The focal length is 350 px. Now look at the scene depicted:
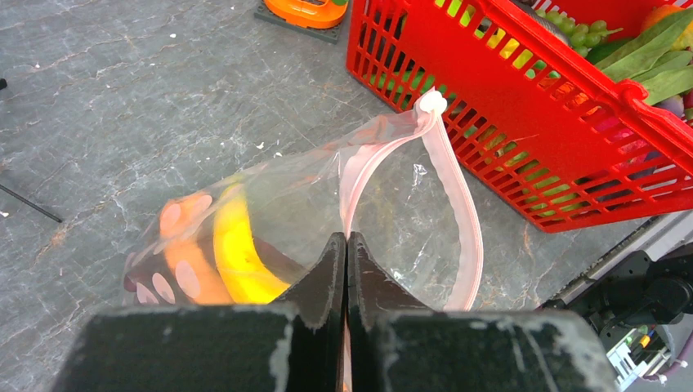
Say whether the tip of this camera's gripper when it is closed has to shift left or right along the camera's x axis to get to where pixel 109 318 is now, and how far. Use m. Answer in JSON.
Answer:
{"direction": "left", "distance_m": 0.021}

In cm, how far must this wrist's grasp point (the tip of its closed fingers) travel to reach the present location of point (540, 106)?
28.9

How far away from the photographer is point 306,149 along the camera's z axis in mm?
461

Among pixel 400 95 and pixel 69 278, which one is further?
pixel 400 95

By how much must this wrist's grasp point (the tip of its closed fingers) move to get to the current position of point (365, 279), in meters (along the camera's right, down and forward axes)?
(0.006, 0.004, -0.054)

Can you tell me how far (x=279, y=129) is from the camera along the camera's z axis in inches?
18.21

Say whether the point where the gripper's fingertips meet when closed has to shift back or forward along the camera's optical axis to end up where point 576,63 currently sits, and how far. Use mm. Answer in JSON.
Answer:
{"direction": "forward", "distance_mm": 134}

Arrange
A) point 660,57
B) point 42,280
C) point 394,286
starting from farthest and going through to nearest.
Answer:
point 660,57 → point 42,280 → point 394,286

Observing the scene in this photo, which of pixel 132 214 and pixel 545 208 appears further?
pixel 545 208

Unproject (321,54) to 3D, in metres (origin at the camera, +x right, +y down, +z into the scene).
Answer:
(-0.046, -0.212, 0.524)

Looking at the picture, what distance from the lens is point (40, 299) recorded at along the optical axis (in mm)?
337

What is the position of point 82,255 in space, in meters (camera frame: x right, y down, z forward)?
(-0.276, 0.060, 0.358)

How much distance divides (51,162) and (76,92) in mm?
94

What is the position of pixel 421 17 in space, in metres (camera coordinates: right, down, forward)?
(0.070, -0.183, 0.358)

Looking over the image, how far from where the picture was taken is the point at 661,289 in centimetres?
38.7

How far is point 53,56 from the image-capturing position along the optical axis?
427mm

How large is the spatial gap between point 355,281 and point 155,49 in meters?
0.50

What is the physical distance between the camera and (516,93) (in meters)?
0.35

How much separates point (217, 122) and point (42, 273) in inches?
9.39

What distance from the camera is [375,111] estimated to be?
508mm

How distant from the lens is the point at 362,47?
45.0 centimetres

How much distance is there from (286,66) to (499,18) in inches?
11.85

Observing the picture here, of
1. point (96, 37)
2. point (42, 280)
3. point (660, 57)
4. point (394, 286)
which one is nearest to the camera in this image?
point (394, 286)

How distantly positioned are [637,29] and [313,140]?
1.533ft

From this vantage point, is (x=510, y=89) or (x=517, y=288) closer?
(x=510, y=89)

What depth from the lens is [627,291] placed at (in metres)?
0.44

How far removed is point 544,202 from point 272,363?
1.577 feet
